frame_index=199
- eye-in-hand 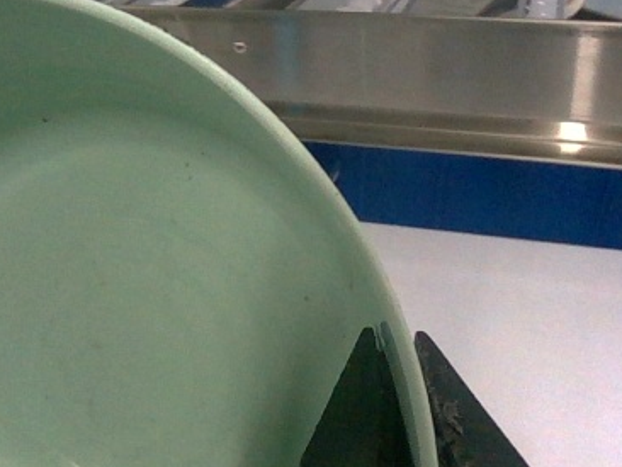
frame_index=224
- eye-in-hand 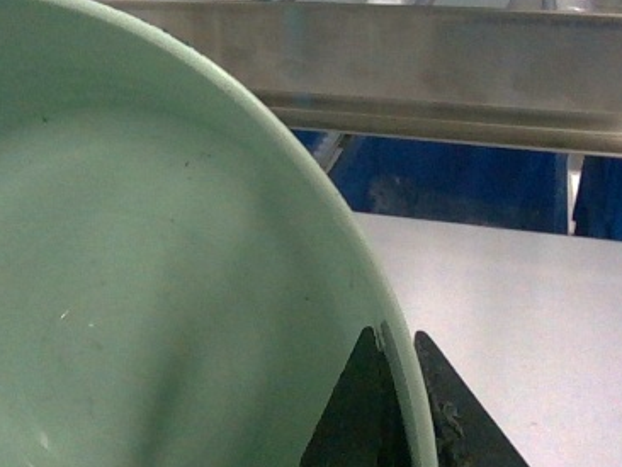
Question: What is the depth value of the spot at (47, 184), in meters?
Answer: 0.122

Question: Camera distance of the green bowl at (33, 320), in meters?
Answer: 0.129

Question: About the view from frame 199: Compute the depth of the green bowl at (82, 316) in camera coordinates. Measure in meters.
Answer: 0.127

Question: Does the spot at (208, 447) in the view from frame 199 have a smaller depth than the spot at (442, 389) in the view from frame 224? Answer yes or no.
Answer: No

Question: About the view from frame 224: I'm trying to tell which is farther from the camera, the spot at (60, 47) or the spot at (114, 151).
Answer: spot at (114, 151)

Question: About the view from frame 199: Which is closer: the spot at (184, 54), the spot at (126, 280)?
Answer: spot at (184, 54)

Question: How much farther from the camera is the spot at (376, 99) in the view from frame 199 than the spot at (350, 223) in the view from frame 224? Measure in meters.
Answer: 0.401

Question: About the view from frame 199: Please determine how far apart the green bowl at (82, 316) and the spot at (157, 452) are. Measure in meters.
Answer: 0.029

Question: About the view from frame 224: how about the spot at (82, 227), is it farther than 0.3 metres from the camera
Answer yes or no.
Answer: No

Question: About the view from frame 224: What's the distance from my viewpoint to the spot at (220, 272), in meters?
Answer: 0.113

